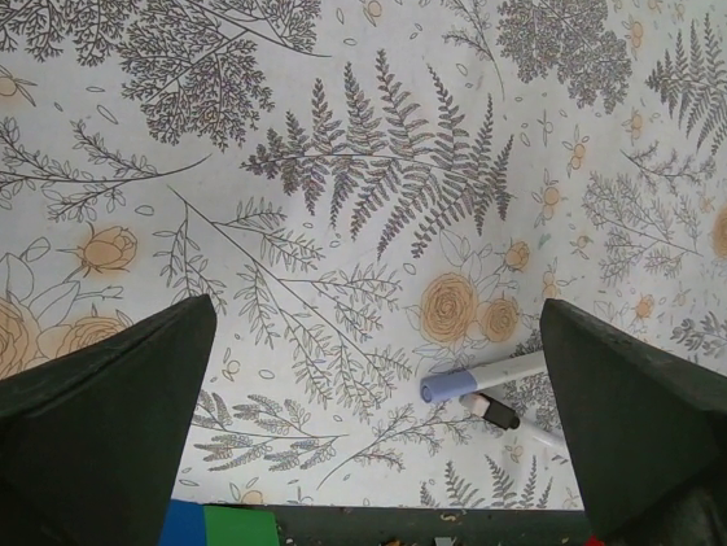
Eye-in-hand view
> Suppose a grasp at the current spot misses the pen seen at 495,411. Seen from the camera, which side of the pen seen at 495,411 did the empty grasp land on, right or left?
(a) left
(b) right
a
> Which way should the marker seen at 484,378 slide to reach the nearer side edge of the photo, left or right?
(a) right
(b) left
a
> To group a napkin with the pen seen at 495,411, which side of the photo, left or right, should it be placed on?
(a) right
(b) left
a
